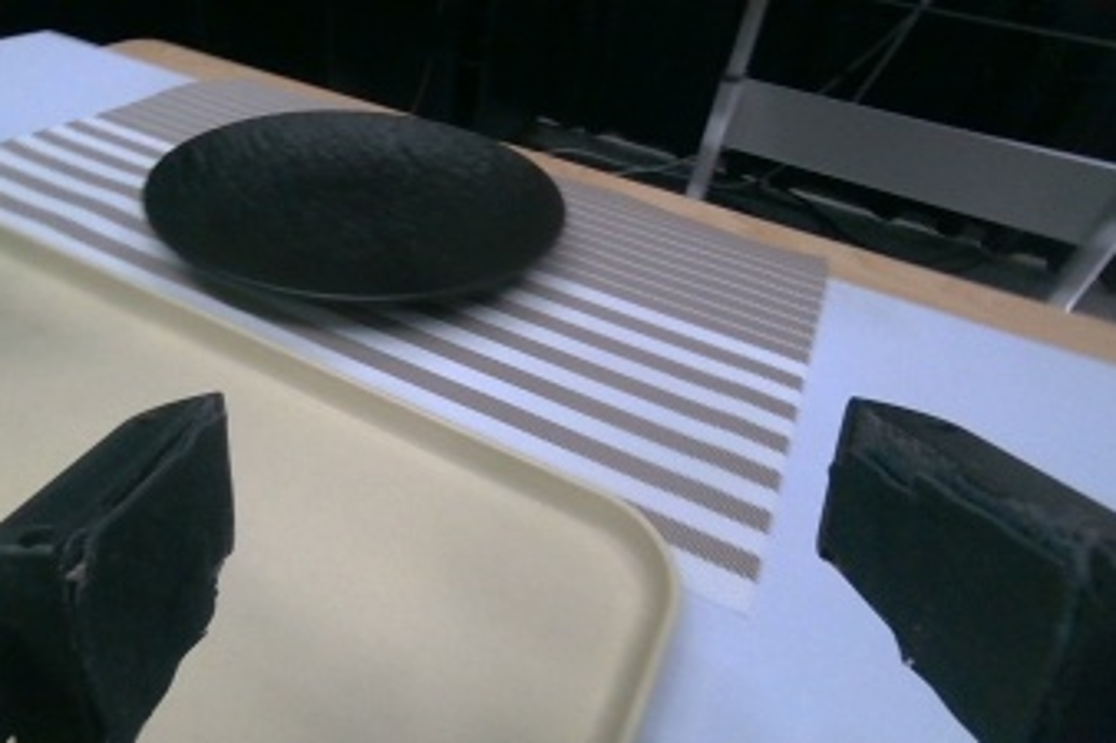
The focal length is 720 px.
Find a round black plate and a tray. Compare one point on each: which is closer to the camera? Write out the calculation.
Round black plate: pixel (325, 206), depth ≈ 37.5 cm
Tray: pixel (427, 652), depth ≈ 19.6 cm
Comparison: 19.6 < 37.5
Closer to the camera: tray
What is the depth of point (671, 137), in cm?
208.5
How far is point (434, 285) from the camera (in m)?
0.305
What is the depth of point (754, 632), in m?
0.214
